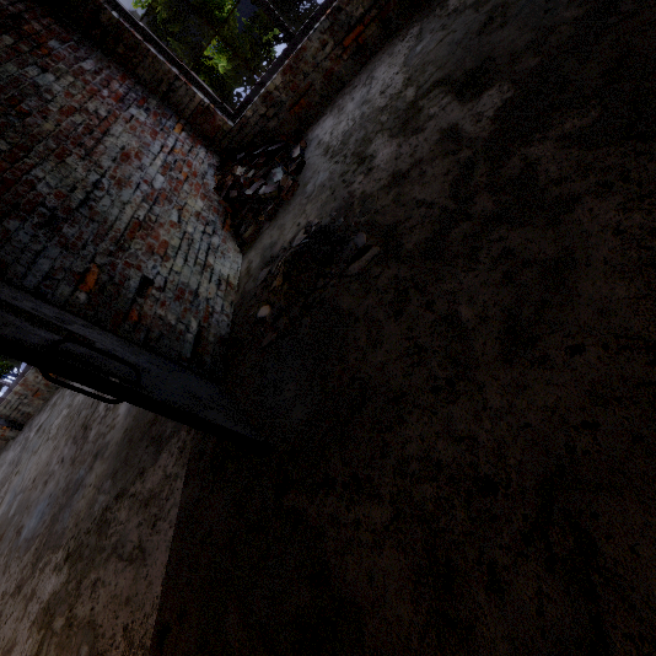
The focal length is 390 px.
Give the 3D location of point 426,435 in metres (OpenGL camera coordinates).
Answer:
(0.44, -0.48, -1.71)

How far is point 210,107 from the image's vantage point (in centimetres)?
536

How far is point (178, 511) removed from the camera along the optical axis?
2862mm

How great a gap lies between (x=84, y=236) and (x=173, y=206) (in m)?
1.24

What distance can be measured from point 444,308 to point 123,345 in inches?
84.7

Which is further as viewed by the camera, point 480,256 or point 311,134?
point 311,134

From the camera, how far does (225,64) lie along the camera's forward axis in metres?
17.8

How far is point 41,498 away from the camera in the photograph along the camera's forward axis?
5.70 metres

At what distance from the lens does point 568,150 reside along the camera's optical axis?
1959 millimetres

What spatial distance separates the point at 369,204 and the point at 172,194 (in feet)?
7.85

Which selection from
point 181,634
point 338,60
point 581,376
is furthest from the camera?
point 338,60

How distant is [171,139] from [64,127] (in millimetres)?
1435

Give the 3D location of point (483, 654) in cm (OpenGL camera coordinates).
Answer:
(48, -101, -117)

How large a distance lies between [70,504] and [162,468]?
86.3 inches

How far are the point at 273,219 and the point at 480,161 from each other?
272 centimetres

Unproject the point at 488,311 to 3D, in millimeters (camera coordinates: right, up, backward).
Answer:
(750, 75, -1810)

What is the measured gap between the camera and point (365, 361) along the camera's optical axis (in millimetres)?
2242

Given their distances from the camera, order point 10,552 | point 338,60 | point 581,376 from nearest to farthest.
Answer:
point 581,376 < point 338,60 < point 10,552

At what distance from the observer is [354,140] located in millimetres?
4065

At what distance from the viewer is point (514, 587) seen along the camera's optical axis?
47.4 inches

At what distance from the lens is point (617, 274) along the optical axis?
147cm

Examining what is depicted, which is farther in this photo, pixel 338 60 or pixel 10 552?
pixel 10 552
